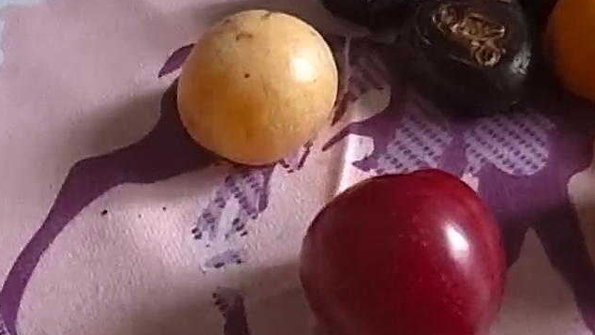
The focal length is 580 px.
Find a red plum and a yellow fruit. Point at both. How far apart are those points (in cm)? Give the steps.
Red plum: pixel (404, 270), depth ≈ 9.7 cm
Yellow fruit: pixel (256, 87), depth ≈ 13.4 cm
Offset across the image ≈ 5.0 cm
Depth offset = 13.4 - 9.7 = 3.7 cm
Total distance = √(offset across the image² + depth offset²) = √(5.0² + 3.7²) = 6.2 cm
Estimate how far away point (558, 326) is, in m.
0.124
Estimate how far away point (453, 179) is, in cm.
10.8
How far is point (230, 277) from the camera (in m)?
0.137
